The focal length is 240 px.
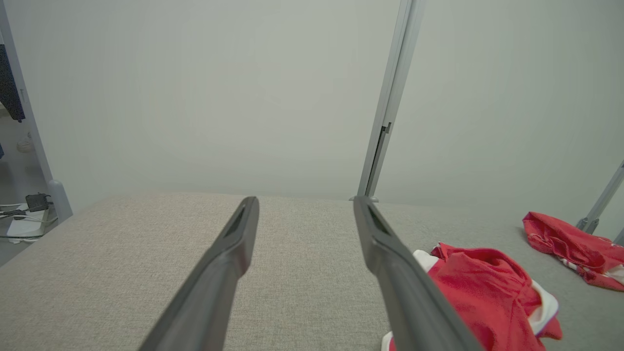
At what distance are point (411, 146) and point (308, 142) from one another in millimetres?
342

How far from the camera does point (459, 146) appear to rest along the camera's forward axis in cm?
79.4

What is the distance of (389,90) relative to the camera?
702 mm

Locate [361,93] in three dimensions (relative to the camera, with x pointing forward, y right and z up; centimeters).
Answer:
(69.2, 14.6, 26.9)

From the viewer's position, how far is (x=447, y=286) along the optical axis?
23.6cm

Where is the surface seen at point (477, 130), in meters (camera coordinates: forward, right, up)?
(0.773, 0.545, 0.181)

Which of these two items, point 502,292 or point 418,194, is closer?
point 502,292

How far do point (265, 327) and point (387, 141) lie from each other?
0.677 metres

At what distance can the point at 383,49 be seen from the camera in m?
0.649

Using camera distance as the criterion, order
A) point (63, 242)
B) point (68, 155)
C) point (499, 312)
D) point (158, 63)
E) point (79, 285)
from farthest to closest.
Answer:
point (68, 155) → point (158, 63) → point (63, 242) → point (79, 285) → point (499, 312)

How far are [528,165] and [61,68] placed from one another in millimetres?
1481

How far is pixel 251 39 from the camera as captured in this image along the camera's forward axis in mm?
612

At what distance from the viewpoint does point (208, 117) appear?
0.684m

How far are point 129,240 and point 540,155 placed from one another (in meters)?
1.199

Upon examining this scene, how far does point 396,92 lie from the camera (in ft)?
2.327

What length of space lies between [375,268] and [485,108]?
2.930ft

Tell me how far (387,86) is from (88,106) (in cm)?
84.3

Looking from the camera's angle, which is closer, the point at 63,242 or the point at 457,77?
the point at 63,242

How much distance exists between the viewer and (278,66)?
64.5cm

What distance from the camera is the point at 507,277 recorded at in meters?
0.206

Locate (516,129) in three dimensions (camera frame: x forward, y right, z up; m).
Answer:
(0.776, 0.690, 0.190)

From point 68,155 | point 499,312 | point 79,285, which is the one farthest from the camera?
point 68,155

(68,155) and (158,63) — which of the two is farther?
(68,155)
